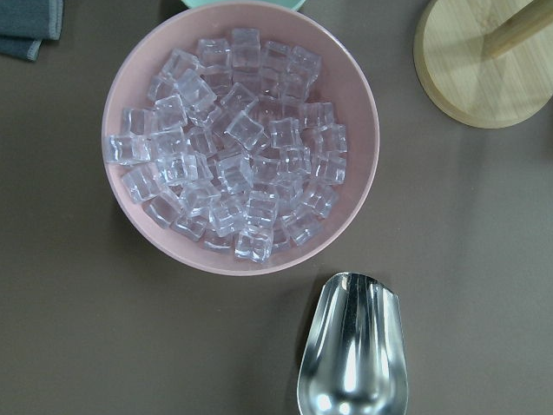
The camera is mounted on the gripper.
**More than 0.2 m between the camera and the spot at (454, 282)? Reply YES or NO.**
YES

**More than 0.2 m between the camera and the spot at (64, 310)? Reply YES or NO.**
YES

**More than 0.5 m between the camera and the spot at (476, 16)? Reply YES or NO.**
NO

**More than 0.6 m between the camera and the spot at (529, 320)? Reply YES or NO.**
NO

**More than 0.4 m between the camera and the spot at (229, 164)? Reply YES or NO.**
NO

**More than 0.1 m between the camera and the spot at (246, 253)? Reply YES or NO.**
YES

